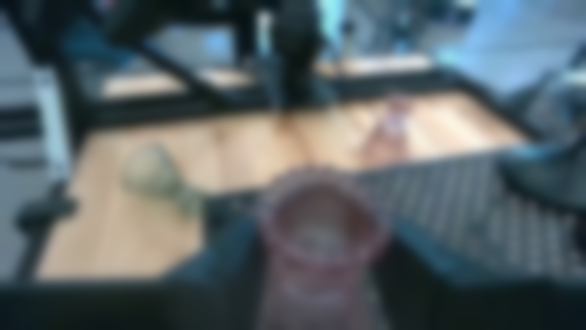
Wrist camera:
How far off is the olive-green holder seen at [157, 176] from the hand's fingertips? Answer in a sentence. Distance from the claw tips to the olive-green holder seen at [157, 176] is estimated at 29.9 cm.
